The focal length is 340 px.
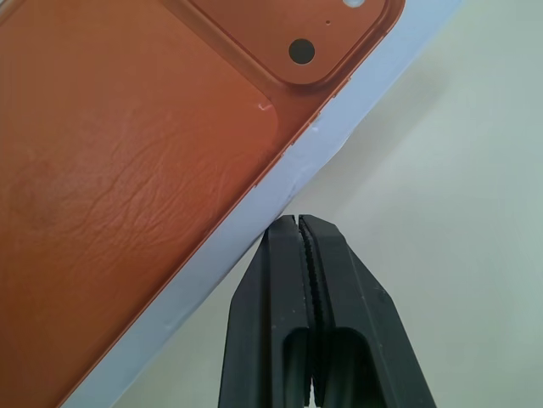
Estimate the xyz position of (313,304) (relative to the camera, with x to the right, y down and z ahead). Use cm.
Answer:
(0.9, 2.0, 6.7)

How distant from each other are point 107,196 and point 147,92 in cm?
3.3

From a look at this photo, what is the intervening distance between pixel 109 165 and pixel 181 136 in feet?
0.073

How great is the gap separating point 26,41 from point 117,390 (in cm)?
10.2

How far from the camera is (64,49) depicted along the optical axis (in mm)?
97

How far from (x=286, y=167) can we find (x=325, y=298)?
0.120 ft

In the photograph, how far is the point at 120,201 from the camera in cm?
9.6

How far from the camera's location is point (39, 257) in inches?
3.70

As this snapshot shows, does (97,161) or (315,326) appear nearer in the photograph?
(315,326)

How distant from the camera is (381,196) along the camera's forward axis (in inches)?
5.38

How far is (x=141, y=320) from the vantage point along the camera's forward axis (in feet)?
0.275

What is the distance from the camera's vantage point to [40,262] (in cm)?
9.4

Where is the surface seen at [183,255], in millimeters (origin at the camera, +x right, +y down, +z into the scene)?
(-24, 15, 95)

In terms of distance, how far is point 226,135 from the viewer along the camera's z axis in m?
0.099

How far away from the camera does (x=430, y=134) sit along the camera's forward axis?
142mm

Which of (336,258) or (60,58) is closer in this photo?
(336,258)

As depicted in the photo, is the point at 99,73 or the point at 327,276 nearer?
the point at 327,276

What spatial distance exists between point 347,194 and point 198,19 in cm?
8.1

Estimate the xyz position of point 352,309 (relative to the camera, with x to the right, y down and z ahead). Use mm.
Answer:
(16, 20, 62)

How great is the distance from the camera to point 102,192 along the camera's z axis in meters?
0.096
